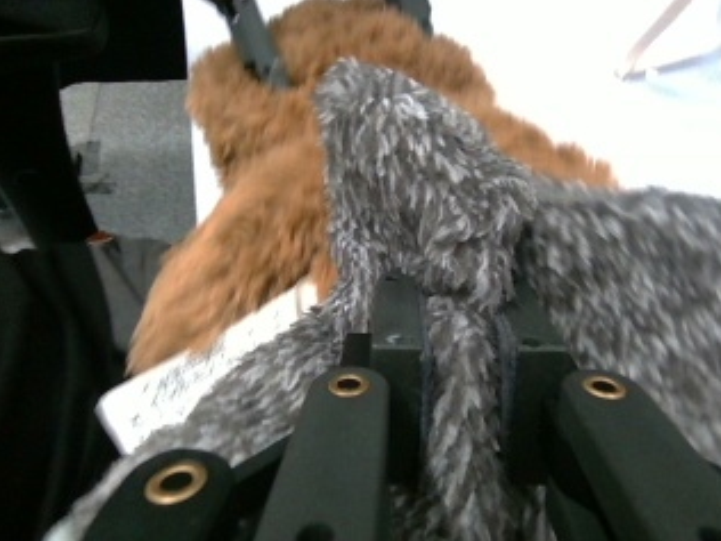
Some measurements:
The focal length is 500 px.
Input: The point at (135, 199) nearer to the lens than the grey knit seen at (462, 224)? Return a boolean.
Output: False
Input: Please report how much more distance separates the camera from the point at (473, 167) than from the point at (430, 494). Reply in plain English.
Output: Compared with the point at (430, 494), the point at (473, 167) is farther from the lens by 0.027 m.
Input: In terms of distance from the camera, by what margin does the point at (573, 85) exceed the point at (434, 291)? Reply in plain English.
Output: The point at (573, 85) is farther from the camera than the point at (434, 291) by 0.249 m.
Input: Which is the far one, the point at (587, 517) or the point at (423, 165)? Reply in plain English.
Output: Comparing the point at (423, 165) and the point at (587, 517), the more distant object is the point at (423, 165).
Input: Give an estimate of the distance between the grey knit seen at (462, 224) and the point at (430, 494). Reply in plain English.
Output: The grey knit seen at (462, 224) and the point at (430, 494) sit about 0.047 m from each other.
